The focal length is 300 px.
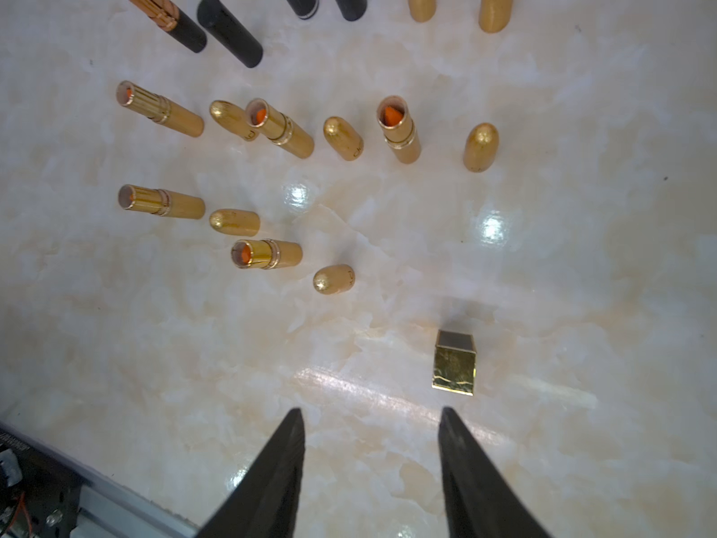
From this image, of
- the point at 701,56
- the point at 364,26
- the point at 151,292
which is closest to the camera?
the point at 701,56

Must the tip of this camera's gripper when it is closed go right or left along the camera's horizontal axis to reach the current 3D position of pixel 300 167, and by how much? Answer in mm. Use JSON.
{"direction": "left", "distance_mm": 49}

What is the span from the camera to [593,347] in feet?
0.579

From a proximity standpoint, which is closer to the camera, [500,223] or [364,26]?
[500,223]

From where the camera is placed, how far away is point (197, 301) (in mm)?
267

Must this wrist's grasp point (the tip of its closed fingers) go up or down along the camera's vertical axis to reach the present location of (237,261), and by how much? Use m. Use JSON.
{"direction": "up", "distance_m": 0.052}

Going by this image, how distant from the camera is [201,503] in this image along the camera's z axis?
27.0 cm

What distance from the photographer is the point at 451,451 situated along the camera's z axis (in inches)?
3.27

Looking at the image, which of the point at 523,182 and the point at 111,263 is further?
the point at 111,263

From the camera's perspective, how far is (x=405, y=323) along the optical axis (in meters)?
0.211

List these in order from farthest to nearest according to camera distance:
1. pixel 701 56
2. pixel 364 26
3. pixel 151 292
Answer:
1. pixel 151 292
2. pixel 364 26
3. pixel 701 56

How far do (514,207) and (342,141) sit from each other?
117 mm

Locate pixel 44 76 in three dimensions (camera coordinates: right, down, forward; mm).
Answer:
(-329, -188, 322)

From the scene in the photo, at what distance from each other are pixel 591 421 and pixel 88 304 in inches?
16.90

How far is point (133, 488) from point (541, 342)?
370 millimetres

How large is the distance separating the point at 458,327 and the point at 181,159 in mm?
264

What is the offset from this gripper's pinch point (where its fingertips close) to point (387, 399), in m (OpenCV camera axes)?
(0.016, 0.039, 0.120)

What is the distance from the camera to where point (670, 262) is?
163 mm

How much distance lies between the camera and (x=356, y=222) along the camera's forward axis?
22.0cm

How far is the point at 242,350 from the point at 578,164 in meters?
0.271

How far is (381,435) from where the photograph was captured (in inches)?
8.61

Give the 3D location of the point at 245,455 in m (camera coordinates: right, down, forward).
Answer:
(-0.091, 0.141, 0.255)

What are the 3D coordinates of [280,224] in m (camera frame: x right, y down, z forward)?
(-0.061, -0.033, 0.240)

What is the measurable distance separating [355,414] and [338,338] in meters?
0.053

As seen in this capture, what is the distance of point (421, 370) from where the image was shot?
0.208 meters

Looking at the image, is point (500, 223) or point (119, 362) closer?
point (500, 223)

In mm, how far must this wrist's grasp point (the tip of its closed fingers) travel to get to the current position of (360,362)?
126
